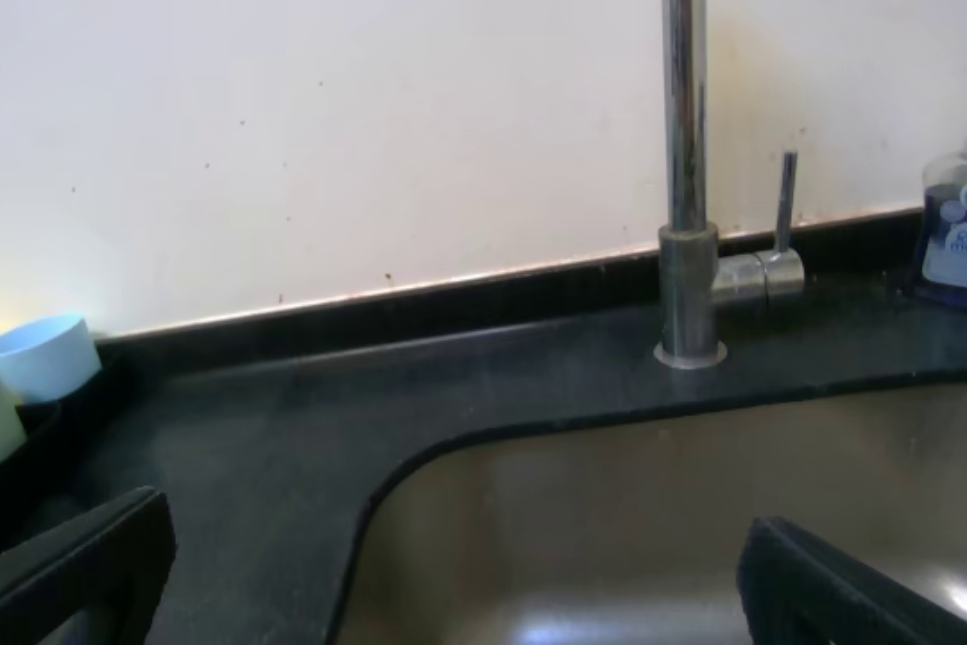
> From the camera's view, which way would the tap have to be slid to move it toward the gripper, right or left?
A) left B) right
A
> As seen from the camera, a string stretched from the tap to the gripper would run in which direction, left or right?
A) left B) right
A
